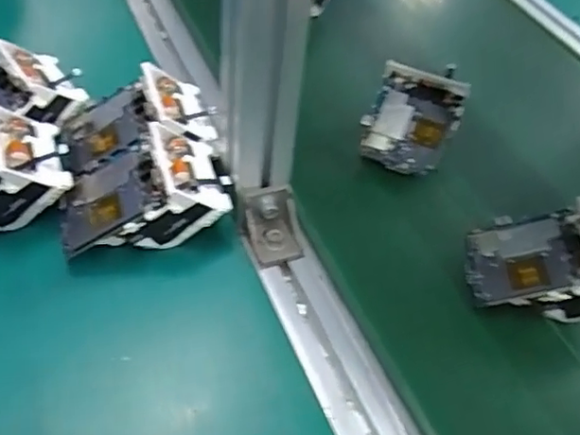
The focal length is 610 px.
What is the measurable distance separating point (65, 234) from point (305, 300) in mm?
175

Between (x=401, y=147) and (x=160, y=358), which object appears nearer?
(x=160, y=358)

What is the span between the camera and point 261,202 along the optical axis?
1.431 ft

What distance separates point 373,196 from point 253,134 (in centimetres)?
12.5

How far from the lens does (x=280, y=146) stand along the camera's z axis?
0.433m

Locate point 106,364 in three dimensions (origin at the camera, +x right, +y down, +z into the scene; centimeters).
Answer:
(-12.7, 10.2, 42.2)

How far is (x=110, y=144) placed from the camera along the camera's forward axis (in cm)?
46.8

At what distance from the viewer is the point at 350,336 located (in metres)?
0.420

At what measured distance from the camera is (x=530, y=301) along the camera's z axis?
16.59 inches

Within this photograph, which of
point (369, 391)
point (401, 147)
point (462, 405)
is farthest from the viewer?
point (401, 147)

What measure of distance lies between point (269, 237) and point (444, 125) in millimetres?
182

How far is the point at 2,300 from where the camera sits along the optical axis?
41.8cm

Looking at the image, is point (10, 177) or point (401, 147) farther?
point (401, 147)

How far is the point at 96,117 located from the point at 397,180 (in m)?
0.253

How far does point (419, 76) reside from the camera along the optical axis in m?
0.527

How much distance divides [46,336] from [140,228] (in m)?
0.099

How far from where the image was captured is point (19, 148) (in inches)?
17.13

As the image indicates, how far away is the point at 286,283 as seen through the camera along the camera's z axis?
443mm

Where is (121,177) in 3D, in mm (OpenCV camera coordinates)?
(-120, -29, 433)

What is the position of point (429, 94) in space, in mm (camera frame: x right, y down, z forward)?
(119, -106, 517)

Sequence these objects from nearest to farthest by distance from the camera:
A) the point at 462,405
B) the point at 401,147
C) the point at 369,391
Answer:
1. the point at 369,391
2. the point at 462,405
3. the point at 401,147

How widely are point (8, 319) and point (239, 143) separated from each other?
20.3cm

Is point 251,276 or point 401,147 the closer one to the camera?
point 251,276
